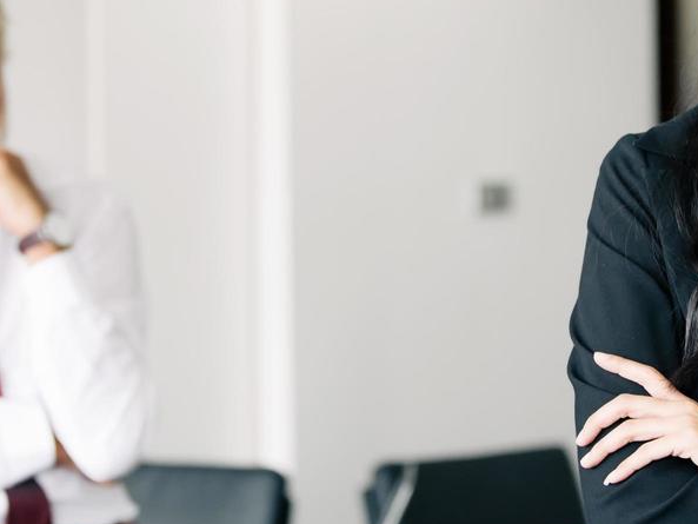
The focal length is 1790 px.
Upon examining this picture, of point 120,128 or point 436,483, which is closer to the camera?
point 436,483

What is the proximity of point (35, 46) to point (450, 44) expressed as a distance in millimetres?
1352

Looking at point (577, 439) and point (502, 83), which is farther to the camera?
point (502, 83)

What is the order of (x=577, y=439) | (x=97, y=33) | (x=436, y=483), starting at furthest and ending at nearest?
(x=97, y=33)
(x=436, y=483)
(x=577, y=439)

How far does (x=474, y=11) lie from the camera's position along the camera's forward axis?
19.7 feet

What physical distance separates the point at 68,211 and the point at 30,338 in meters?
0.30

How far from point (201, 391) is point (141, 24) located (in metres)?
1.18

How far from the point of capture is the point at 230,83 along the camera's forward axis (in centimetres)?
578

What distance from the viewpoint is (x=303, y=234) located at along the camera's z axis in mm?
5707

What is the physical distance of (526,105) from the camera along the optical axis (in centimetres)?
610

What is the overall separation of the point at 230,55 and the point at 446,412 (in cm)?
138

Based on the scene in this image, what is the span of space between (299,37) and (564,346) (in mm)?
1430

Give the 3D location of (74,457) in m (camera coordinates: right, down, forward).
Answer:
(-0.44, 0.31, 2.90)

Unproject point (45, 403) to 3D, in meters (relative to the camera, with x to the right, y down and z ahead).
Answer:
(-0.49, 0.23, 2.91)

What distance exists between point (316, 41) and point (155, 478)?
223cm

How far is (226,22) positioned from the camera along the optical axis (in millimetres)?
5764

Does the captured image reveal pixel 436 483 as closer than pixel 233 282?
Yes

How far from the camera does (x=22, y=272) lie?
3080 mm

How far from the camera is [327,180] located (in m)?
5.75

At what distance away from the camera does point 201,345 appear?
5.77m

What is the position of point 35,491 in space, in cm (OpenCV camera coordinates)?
(-49, 36, 286)

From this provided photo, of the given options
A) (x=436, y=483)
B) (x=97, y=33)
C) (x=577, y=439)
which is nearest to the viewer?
(x=577, y=439)

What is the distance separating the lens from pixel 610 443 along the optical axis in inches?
74.3
